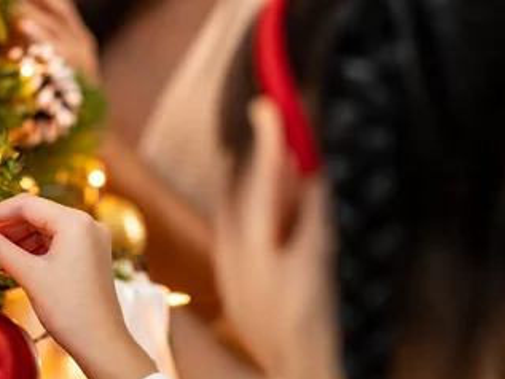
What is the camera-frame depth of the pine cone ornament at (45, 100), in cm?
145.2
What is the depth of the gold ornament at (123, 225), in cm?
161.8
